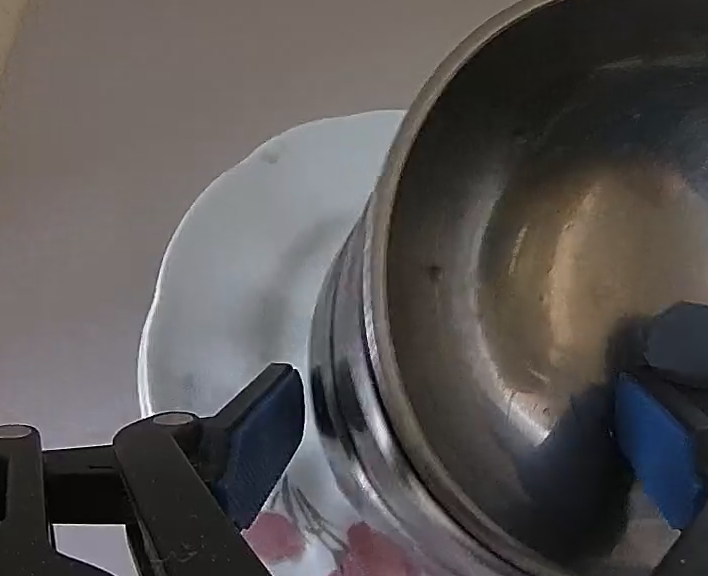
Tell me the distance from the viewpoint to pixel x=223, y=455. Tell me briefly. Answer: The photo places pixel x=223, y=455 at a depth of 10.7 cm.
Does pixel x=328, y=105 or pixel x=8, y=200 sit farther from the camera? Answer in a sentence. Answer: Of the pair pixel x=328, y=105 and pixel x=8, y=200, the one farther out is pixel x=328, y=105.
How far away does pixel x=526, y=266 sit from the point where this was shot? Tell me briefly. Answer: Measured from the camera, pixel x=526, y=266 is 15.2 cm away.
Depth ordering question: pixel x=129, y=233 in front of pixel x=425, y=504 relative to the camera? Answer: No
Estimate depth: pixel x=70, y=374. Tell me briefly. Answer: The z-distance from the camera to pixel x=70, y=374 is 19.8 cm.
